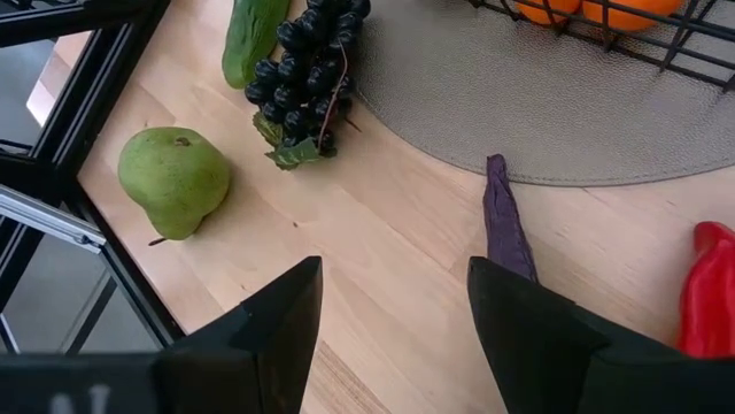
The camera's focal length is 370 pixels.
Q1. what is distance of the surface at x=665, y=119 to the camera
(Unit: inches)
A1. Roughly 7.7 in from the viewpoint.

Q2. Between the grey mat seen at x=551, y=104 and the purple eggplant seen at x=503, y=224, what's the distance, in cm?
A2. Roughly 8.1 cm.

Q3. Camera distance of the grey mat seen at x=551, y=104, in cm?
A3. Close to 22.1 cm.

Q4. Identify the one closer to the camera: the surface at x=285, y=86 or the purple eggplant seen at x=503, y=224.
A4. The purple eggplant seen at x=503, y=224, I think.

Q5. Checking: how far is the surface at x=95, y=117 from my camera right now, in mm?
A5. Roughly 420 mm from the viewpoint.

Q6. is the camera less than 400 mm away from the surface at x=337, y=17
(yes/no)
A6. Yes

